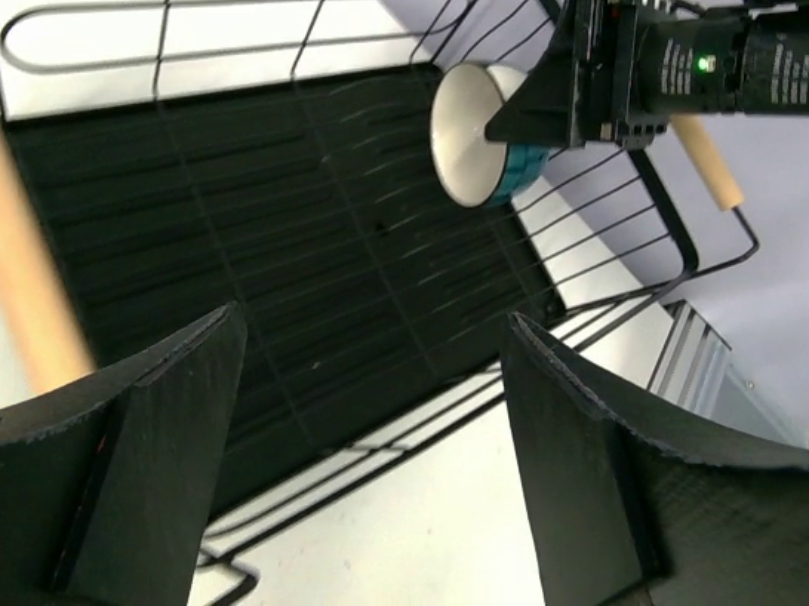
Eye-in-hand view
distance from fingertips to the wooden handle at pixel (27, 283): 0.122 metres.
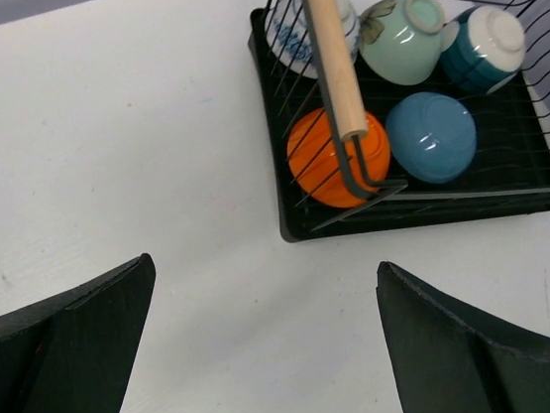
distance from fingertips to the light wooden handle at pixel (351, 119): 0.135 metres.
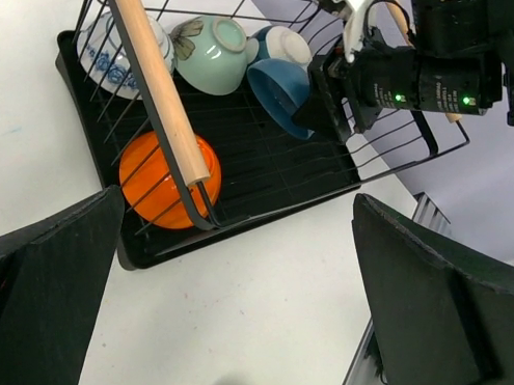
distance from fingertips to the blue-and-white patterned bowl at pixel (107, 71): 0.347 metres.
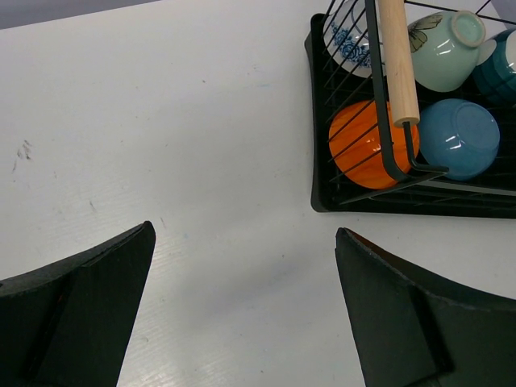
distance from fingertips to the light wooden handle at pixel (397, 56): 0.183 metres.
